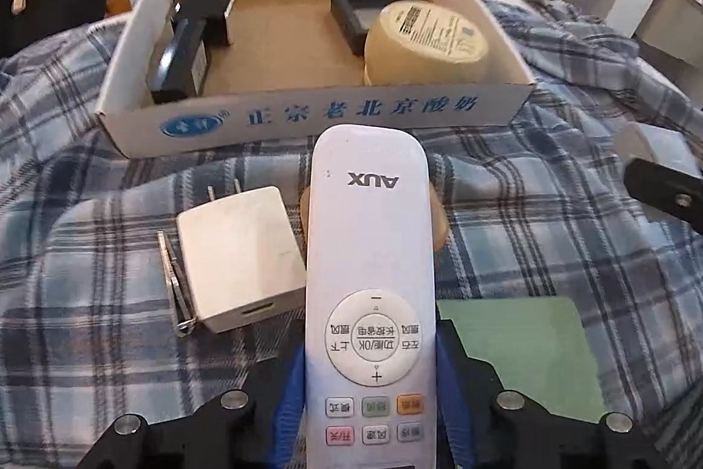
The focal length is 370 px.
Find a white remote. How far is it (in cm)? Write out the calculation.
Pixel: (370, 290)
Endpoints: (306, 339), (434, 338)
Size in the image = √((434 - 306)² + (339 - 338)²) = 128 px
Actual size ≈ 3.8 cm
Depth = focal length × actual size / size in the image = 370 × 3.8 / 128 = 11.0 cm
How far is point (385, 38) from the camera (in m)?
0.177
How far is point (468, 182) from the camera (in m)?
0.183
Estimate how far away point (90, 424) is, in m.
0.105
